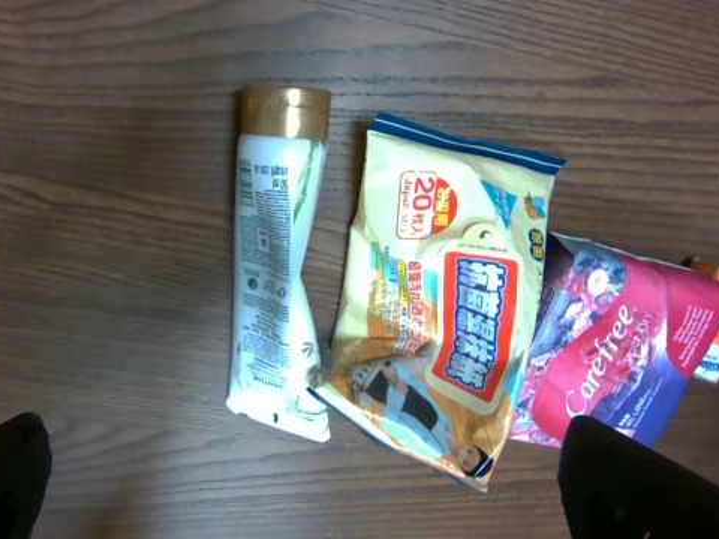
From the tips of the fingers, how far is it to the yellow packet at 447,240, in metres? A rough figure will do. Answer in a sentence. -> The distance separating the yellow packet at 447,240 from the fingertips is 0.21 metres.
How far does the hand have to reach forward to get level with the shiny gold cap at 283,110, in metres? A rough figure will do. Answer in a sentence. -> For the fingertips to be even with the shiny gold cap at 283,110, the arm must advance 0.18 metres.
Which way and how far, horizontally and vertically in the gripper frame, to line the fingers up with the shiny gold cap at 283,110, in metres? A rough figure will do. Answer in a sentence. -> The sideways and vertical offset from the gripper's axis to the shiny gold cap at 283,110 is 0.01 metres to the left and 0.04 metres up.
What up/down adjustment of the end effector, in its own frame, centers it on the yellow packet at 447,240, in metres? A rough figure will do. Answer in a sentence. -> For the arm to point straight at the yellow packet at 447,240, its up/down shift in the tool frame is 0.03 metres down.
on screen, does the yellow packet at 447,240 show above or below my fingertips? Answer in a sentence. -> The yellow packet at 447,240 appears above the fingertips in the frame.
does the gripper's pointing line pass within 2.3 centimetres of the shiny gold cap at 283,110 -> no
